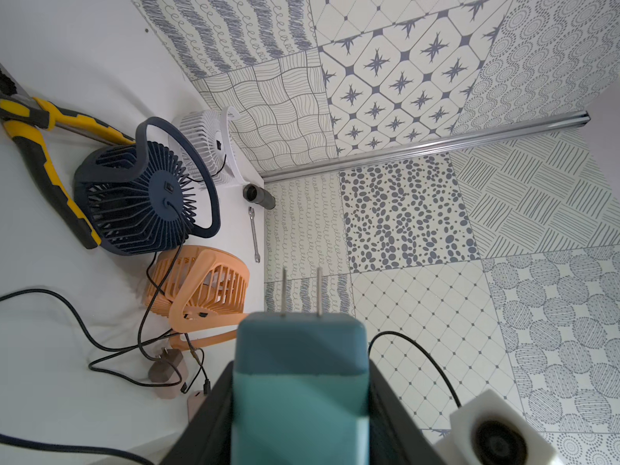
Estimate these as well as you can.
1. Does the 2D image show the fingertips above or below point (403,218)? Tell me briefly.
In the 2D image, the fingertips are below point (403,218).
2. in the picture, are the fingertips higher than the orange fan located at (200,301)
No.
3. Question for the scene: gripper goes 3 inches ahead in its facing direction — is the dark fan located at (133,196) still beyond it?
yes
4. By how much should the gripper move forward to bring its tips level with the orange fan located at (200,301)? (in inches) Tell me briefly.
Around 8 inches forward.
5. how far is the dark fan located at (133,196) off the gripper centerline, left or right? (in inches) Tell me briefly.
Probably 7 inches to the left.
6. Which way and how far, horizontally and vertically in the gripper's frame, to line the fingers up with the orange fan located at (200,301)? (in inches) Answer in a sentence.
Move 5 inches to the left and 6 inches down.
